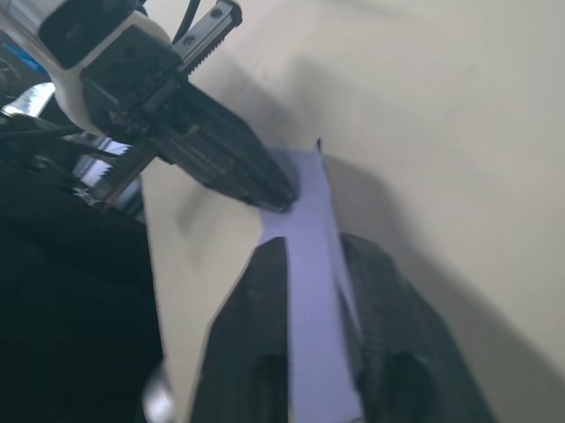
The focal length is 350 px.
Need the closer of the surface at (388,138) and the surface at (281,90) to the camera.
The surface at (388,138).
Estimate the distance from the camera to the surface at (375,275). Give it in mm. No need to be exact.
75 millimetres.
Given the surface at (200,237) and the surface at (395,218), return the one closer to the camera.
The surface at (395,218).
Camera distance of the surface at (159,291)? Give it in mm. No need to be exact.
185 millimetres.
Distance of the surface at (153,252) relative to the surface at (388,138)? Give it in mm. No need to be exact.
145 millimetres.
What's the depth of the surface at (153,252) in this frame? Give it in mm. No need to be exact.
204 millimetres.
